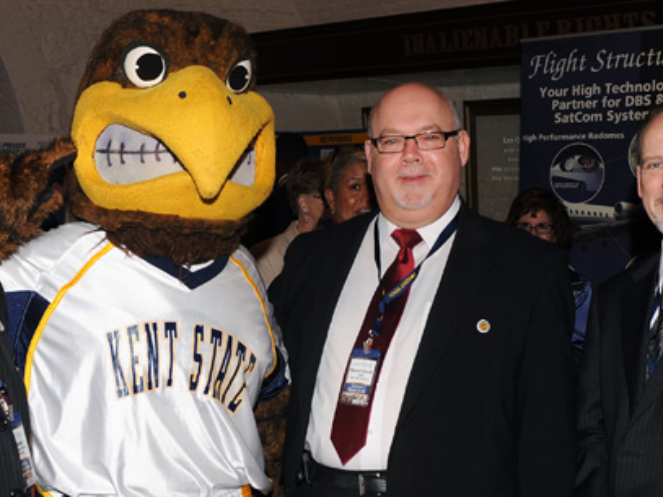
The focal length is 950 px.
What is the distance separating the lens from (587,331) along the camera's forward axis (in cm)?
250

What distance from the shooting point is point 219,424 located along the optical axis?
230 cm

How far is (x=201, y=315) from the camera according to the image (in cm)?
230

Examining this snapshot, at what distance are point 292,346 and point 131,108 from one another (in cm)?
81

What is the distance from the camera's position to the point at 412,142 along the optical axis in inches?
99.8

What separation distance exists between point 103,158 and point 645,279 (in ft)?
4.56

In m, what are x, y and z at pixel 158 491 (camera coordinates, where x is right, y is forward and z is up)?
(-0.40, 2.20, -0.57)

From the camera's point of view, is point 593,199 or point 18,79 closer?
point 593,199

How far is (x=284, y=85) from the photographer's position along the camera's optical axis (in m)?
9.50

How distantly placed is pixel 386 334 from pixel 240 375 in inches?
15.2

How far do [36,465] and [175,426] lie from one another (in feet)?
1.10

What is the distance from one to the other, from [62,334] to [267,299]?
2.29 ft

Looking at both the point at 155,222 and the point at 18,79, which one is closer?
the point at 155,222

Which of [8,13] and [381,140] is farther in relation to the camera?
[8,13]

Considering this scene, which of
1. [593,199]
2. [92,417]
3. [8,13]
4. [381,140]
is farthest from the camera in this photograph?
[8,13]

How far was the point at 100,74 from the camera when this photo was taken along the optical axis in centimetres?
234

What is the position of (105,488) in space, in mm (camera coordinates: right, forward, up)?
(-524, 2168, -554)

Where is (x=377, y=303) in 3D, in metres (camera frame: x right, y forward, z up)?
(0.12, 2.50, -0.15)

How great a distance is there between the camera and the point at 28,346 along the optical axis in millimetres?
2192

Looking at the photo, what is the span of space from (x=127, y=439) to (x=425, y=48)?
20.7ft

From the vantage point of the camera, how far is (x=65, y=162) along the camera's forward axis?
2.30 meters

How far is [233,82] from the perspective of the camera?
2.42 metres

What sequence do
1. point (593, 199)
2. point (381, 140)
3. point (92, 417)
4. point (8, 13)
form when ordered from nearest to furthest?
1. point (92, 417)
2. point (381, 140)
3. point (593, 199)
4. point (8, 13)
